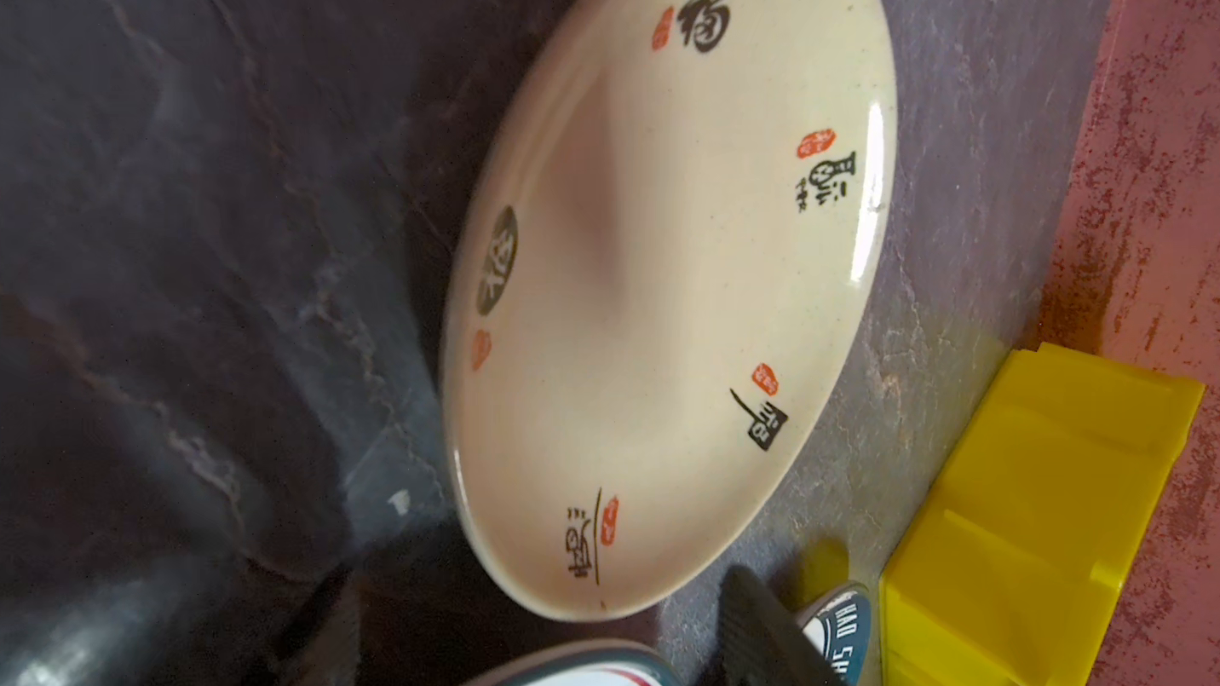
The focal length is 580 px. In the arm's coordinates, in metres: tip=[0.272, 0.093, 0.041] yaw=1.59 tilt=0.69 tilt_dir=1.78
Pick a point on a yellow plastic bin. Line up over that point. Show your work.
Yellow plastic bin: at (1003, 579)
Where the gripper would land: (444, 491)
Error right in the image ≈ 0.333 m
Error up in the image ≈ -0.196 m
Image right, in the arm's axes = (cos(yaw), sin(yaw)) = (cos(1.59), sin(1.59)) = (-0.019, 1.000)
Image up, in the arm's axes = (-sin(yaw), cos(yaw)) = (-1.000, -0.019)
Move = error right × image right + error up × image up = 0.333 × (-0.019, 1.000) + (-0.196) × (-1.000, -0.019) = (0.190, 0.337) m
New position = tip + move = (0.272, 0.093) + (0.190, 0.337) = (0.462, 0.430) m
Length of the move = √(0.190² + 0.337²) = 0.387 m
Lined up before moving (within 0.02 m)? 0.387 ≥ 0.02, so no
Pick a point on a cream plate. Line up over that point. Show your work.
Cream plate: at (668, 252)
Where the gripper would land: (444, 491)
Error right in the image ≈ 0.057 m
Error up in the image ≈ 0.039 m
Image right, in the arm's axes = (cos(yaw), sin(yaw)) = (cos(1.59), sin(1.59)) = (-0.019, 1.000)
Image up, in the arm's axes = (-sin(yaw), cos(yaw)) = (-1.000, -0.019)
Move = error right × image right + error up × image up = 0.057 × (-0.019, 1.000) + 0.039 × (-1.000, -0.019) = (-0.040, 0.056) m
New position = tip + move = (0.272, 0.093) + (-0.040, 0.056) = (0.232, 0.149) m
Length of the move = √((-0.040)² + 0.056²) = 0.069 m
Lined up before moving (within 0.02 m)? 0.069 ≥ 0.02, so no
